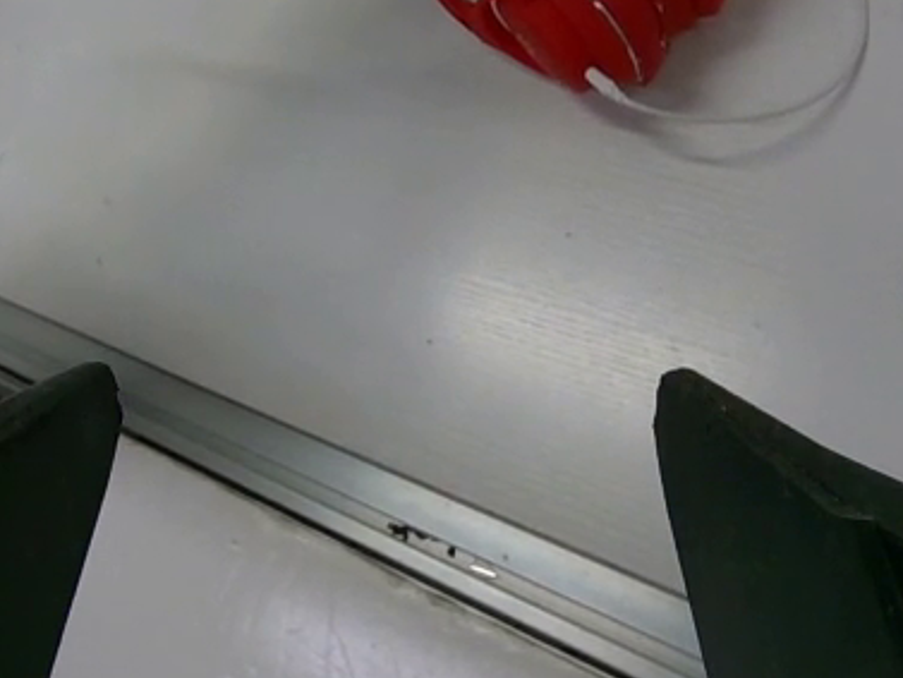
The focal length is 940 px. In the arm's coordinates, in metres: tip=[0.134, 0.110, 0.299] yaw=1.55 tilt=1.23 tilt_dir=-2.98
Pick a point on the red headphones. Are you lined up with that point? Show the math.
Red headphones: pixel (585, 1)
Where the gripper would land, going straight down: (719, 499)
Error right in the image ≈ -0.022 m
Error up in the image ≈ 0.201 m
Image right, in the arm's axes = (cos(yaw), sin(yaw)) = (cos(1.55), sin(1.55)) = (0.021, 1.000)
Image up, in the arm's axes = (-sin(yaw), cos(yaw)) = (-1.000, 0.021)
Move = error right × image right + error up × image up = -0.022 × (0.021, 1.000) + 0.201 × (-1.000, 0.021) = (-0.201, -0.018) m
Target = tip + move = (0.134, 0.110) + (-0.201, -0.018) = (-0.067, 0.092) m
Distance to move = √((-0.201)² + (-0.018)²) = 0.202 m
Lined up (within 0.02 m)? 0.202 ≥ 0.02, so no
